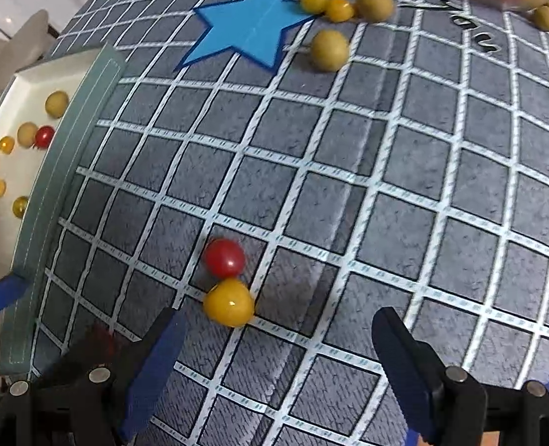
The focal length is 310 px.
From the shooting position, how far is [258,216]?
16.4 centimetres

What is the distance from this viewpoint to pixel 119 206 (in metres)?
0.188

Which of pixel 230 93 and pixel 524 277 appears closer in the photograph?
pixel 524 277

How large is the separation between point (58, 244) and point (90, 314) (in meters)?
0.067

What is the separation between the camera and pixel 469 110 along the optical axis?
151 millimetres

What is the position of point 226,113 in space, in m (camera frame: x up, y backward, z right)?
(0.070, -0.186, -0.031)

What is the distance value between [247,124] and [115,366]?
15.0 centimetres

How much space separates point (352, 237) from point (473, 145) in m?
0.092

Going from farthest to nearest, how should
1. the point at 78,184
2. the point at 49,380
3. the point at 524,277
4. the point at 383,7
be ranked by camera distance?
1. the point at 78,184
2. the point at 383,7
3. the point at 524,277
4. the point at 49,380

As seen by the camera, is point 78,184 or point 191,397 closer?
point 191,397

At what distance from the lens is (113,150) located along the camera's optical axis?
0.669 feet

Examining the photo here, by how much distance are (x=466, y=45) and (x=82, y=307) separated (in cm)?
33.0

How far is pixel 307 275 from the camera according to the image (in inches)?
5.91

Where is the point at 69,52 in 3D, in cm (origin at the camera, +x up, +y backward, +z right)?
(17.4, -22.3, -20.7)

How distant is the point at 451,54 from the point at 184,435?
297 millimetres

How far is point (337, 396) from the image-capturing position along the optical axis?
131mm

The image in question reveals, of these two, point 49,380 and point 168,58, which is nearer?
point 49,380

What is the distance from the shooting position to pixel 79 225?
0.194 m

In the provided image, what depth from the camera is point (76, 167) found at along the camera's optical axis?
0.688ft

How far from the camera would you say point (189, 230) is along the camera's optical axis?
0.172m

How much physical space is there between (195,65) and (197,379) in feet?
0.705

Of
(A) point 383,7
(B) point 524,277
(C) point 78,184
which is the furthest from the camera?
(C) point 78,184

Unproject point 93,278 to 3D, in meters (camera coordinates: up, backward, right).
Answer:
(-0.037, -0.180, -0.123)
